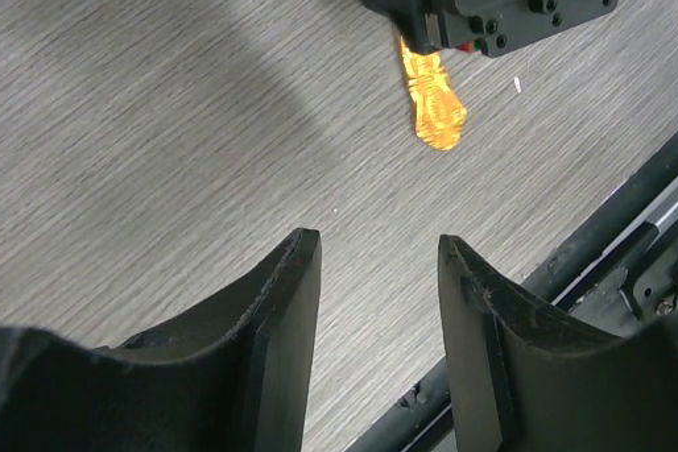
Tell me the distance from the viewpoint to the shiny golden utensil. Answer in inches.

9.6 inches

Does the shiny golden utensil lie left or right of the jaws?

right

